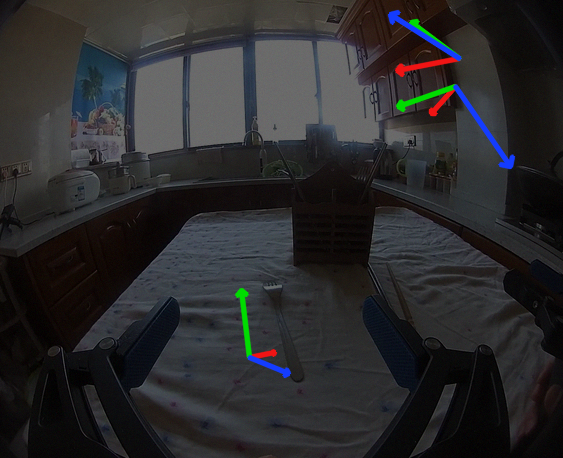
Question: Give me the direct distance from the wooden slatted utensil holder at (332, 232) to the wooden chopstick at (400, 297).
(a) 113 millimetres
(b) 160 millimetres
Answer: (b) 160 millimetres

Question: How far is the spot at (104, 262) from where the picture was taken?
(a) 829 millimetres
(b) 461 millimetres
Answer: (a) 829 millimetres

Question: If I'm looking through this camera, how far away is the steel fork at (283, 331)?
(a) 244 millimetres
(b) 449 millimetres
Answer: (a) 244 millimetres

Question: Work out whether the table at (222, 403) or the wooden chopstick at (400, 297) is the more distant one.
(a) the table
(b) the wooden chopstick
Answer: (b) the wooden chopstick

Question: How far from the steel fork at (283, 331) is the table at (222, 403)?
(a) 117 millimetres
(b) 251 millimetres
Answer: (a) 117 millimetres

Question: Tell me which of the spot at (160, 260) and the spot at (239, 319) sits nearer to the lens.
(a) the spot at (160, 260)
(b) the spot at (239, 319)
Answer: (b) the spot at (239, 319)

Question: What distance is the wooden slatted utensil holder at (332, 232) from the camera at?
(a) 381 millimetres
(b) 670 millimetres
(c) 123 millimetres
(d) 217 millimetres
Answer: (a) 381 millimetres

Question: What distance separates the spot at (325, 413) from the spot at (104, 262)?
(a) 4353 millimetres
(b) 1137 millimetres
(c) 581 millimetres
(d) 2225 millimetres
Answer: (b) 1137 millimetres

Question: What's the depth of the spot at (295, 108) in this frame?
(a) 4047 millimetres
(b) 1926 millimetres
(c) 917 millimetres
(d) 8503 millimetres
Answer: (b) 1926 millimetres

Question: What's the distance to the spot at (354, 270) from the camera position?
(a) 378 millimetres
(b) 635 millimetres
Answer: (a) 378 millimetres

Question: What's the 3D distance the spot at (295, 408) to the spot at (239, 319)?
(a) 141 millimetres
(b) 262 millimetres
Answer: (a) 141 millimetres

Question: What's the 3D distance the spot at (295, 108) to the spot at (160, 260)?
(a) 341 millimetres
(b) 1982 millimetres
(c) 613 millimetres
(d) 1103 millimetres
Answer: (b) 1982 millimetres

